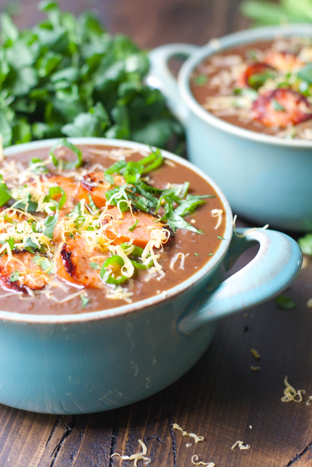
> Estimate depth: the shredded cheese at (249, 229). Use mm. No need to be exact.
382
